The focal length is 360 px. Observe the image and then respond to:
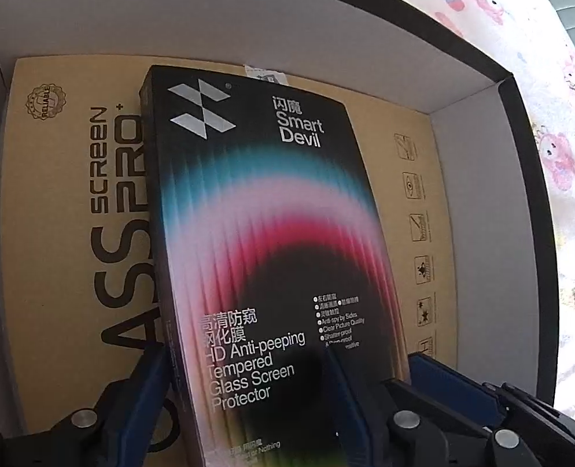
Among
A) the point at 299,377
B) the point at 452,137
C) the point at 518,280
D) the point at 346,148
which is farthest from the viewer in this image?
the point at 452,137

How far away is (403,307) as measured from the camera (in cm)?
23.0

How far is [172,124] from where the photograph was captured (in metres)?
0.13

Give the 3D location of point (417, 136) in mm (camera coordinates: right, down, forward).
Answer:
(107, -79, 269)

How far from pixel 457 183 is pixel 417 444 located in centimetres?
25.1

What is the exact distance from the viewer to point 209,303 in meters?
0.12

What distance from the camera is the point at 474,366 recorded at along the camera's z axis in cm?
25.3

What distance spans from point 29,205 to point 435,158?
28.7 cm

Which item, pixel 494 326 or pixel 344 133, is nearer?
pixel 344 133

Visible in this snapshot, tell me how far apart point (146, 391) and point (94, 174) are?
101 millimetres

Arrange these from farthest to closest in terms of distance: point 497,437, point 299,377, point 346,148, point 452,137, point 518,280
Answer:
point 452,137 > point 518,280 > point 346,148 > point 299,377 > point 497,437

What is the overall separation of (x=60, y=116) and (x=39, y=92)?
19 mm

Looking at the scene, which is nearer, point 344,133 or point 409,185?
point 344,133

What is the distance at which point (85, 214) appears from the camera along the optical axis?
13.7cm

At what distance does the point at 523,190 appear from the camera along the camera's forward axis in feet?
0.72

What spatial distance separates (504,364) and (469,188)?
14.3cm

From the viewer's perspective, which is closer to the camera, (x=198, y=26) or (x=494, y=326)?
(x=198, y=26)

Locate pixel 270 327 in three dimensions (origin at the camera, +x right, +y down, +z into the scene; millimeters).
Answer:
(-6, 35, 130)

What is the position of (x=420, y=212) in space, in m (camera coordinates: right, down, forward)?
(0.101, -0.016, 0.255)

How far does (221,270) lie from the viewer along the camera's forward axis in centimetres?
12.7

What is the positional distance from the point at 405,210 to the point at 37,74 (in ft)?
0.79

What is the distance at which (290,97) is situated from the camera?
0.17 m

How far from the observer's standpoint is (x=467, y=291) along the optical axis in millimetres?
267
